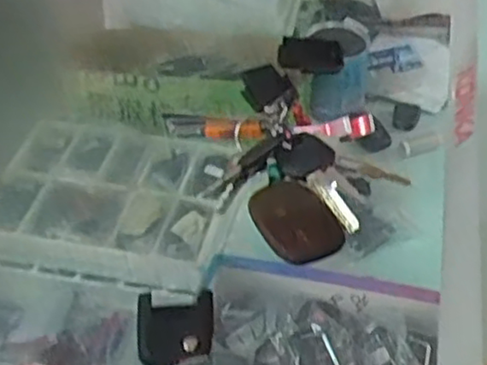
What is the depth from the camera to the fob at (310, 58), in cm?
46.6
